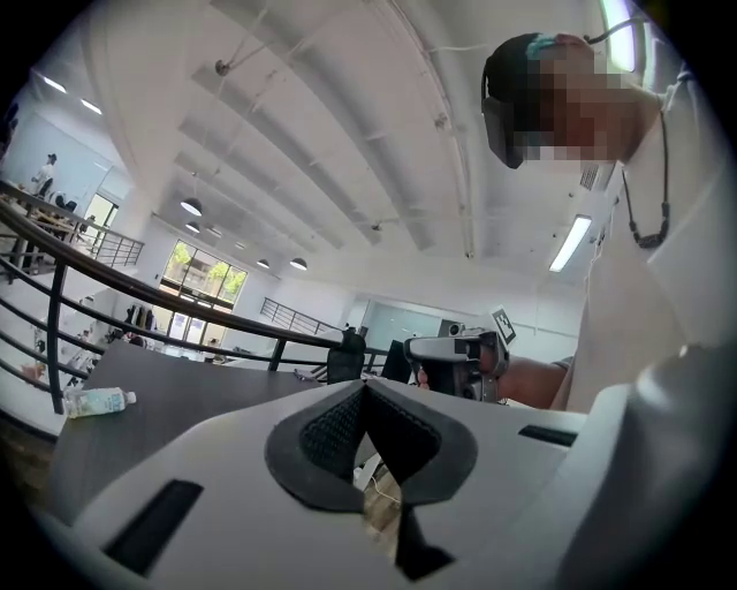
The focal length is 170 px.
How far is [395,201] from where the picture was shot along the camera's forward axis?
293.3 centimetres

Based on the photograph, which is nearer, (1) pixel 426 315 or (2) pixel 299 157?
(2) pixel 299 157

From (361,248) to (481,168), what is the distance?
4191 mm

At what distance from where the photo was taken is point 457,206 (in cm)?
239.8

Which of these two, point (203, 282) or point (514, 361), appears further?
point (203, 282)

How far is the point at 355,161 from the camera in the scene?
253.3cm

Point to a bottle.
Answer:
[101,401]

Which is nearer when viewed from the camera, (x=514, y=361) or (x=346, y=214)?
(x=514, y=361)

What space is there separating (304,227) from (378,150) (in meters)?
3.60

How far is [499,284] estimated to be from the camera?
10.130 feet

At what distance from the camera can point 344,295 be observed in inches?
210.25

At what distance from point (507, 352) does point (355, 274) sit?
5187 mm

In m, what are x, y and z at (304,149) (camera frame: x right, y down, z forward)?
(-1.108, -2.687, 2.526)

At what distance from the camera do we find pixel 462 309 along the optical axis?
3.39 metres

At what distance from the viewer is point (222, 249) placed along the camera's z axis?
18.326ft

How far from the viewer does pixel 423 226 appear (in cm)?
353.3

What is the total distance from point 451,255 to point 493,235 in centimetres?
120.4

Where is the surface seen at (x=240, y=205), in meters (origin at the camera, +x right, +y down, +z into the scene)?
(-3.749, -2.711, 4.208)
